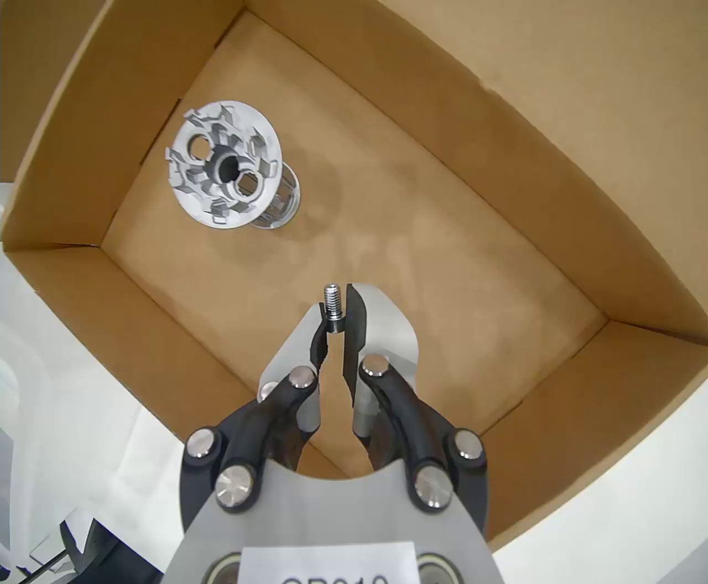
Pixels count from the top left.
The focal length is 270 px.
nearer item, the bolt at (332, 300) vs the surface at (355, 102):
bolt at (332, 300)
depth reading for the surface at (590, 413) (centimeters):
12.4
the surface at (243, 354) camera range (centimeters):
19.1
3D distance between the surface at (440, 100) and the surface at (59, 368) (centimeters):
37.1
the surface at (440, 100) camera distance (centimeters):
10.8
